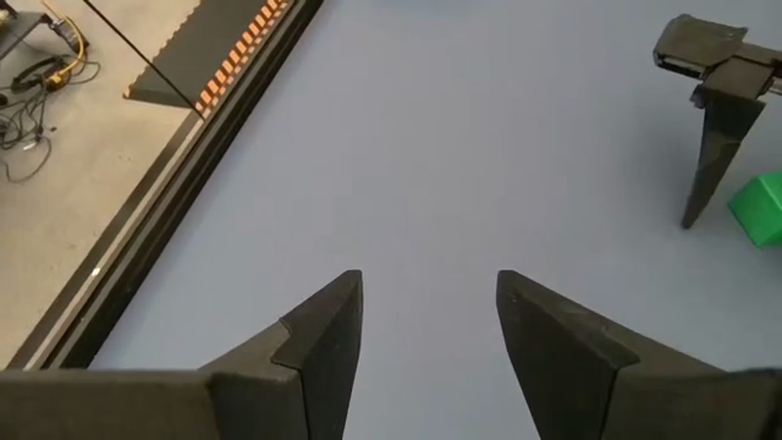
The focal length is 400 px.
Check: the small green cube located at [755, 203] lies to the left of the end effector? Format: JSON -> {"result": false}
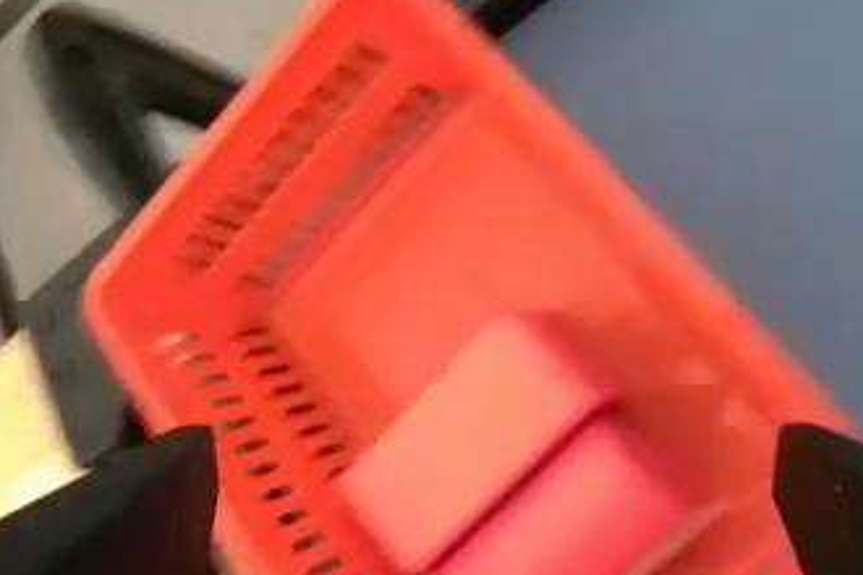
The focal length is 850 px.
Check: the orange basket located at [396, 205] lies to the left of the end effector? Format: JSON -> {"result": true}
